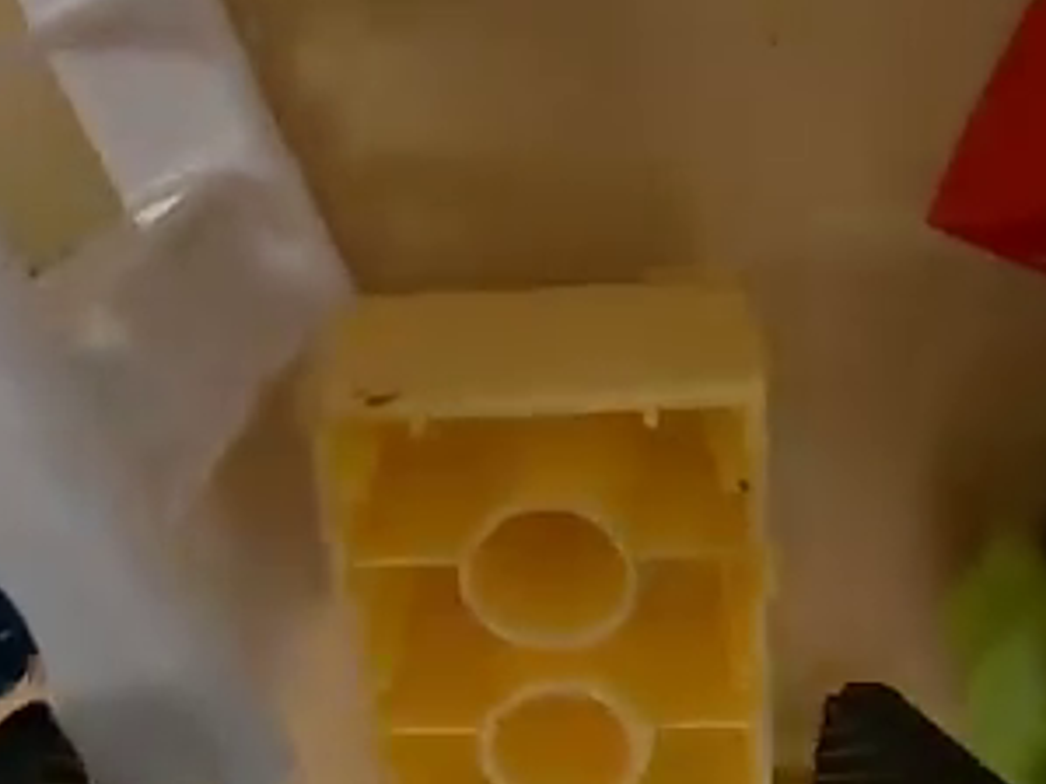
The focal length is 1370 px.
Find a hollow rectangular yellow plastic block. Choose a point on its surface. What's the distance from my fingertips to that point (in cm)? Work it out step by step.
Where the fingertips would meet: pixel (456, 771), depth ~ 9.5 cm
Hollow rectangular yellow plastic block: pixel (540, 456), depth ~ 10.1 cm
Ahead = object depth - fingertip depth = 10.1 - 9.5 = 0.6 cm
Right of the fingertips ~ 0.6 cm
Down from the fingertips ~ -2.1 cm
Straight-line distance = sqrt(ahead**2 + right**2 + down**2) = sqrt(0.6**2 + 0.6**2 + (-2.1)**2) = 2.3 cm
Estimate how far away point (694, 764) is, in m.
0.11
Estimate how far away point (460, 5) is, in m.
0.11
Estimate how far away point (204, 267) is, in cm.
10.3
